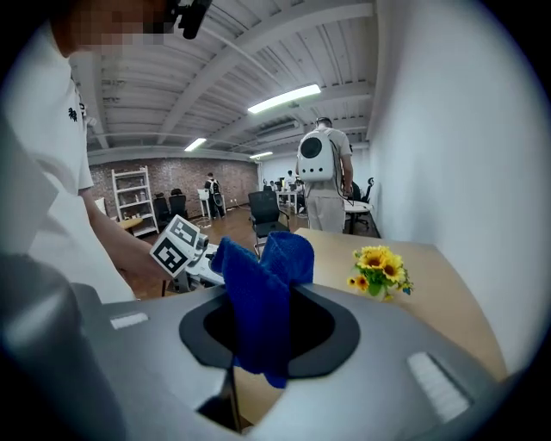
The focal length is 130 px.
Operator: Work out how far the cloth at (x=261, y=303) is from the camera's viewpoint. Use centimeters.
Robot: 7.2 centimeters
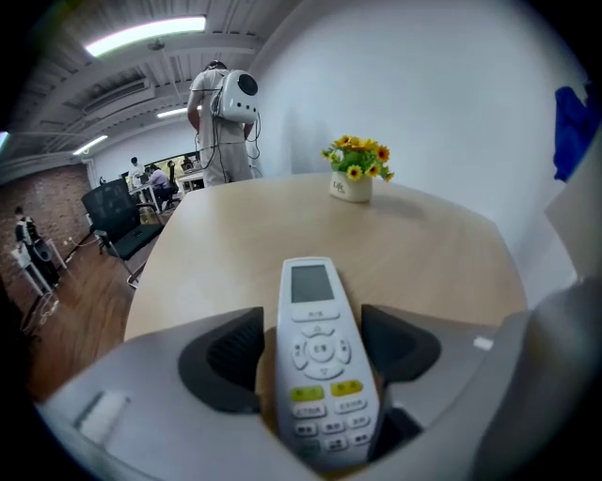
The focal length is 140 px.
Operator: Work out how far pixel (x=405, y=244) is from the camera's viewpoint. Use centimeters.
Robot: 18.0 centimeters
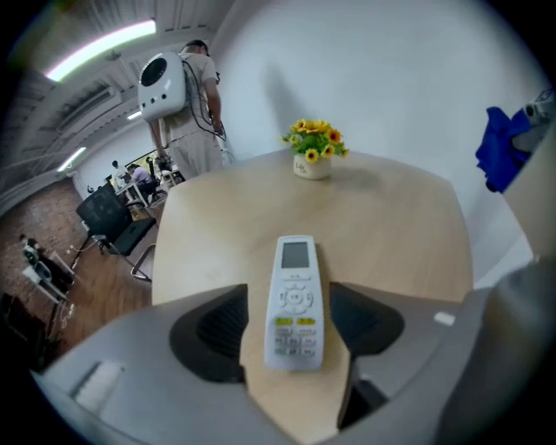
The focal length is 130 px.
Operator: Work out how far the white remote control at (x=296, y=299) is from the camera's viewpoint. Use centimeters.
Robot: 12.9 centimeters
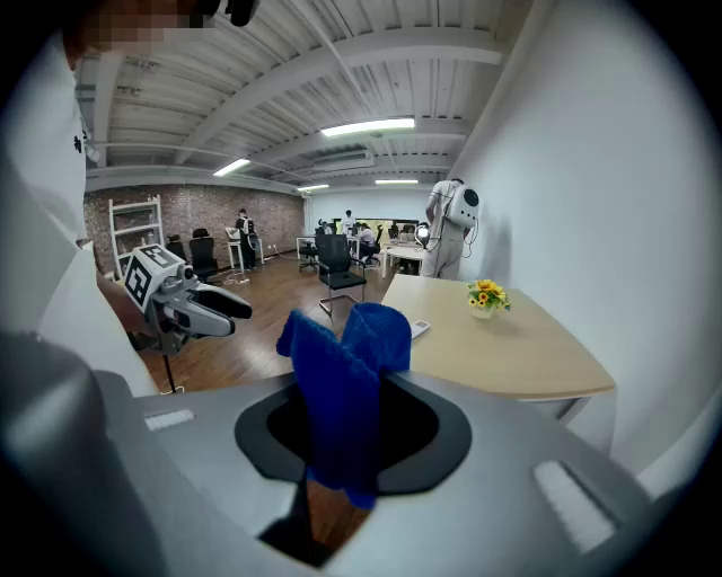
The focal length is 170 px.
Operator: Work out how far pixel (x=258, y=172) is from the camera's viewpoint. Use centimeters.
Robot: 388.7 centimeters
